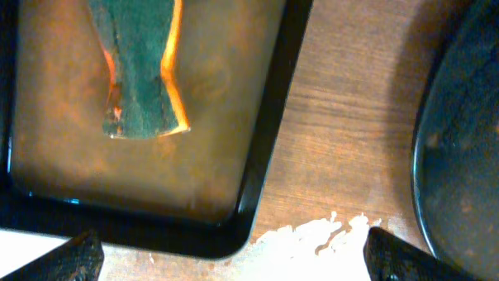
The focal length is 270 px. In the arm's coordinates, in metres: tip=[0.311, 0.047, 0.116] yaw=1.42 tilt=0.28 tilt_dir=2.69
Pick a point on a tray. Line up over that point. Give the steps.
Tray: at (4, 209)
Where the gripper would land: (220, 164)
Error right in the image ≈ -0.147 m
Error up in the image ≈ -0.025 m
Image right, in the arm's axes = (cos(yaw), sin(yaw)) = (cos(1.42), sin(1.42)) = (0.150, 0.989)
Image up, in the arm's axes = (-sin(yaw), cos(yaw)) = (-0.989, 0.150)
Move = error right × image right + error up × image up = -0.147 × (0.150, 0.989) + (-0.025) × (-0.989, 0.150) = (0.003, -0.149) m
New position = tip + move = (0.311, 0.047) + (0.003, -0.149) = (0.314, -0.102) m
Length of the move = √(0.003² + (-0.149)²) = 0.149 m
Lined up before moving (within 0.02 m)? 0.149 ≥ 0.02, so no
